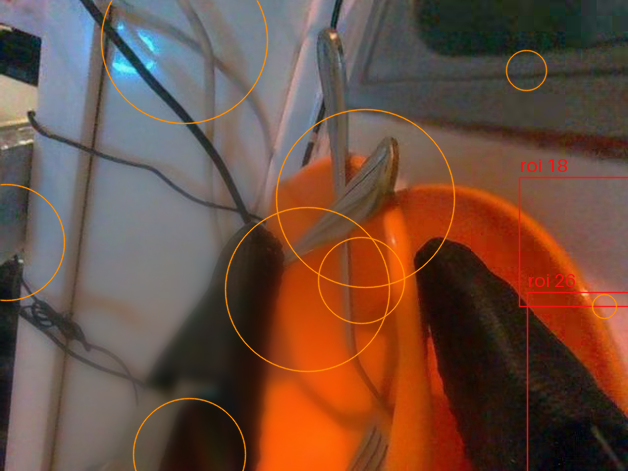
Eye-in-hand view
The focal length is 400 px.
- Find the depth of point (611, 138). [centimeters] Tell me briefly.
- About 10.9 centimeters.
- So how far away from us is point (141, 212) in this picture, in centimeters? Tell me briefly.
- Estimated at 37.6 centimeters.
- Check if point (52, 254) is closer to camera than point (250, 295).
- No.
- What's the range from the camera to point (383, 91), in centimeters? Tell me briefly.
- 26.7 centimeters.
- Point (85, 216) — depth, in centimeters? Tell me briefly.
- 37.0 centimeters from the camera.
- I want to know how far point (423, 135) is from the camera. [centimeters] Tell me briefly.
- About 20.8 centimeters.
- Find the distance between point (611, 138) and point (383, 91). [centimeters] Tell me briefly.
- Straight line: 17.8 centimeters.
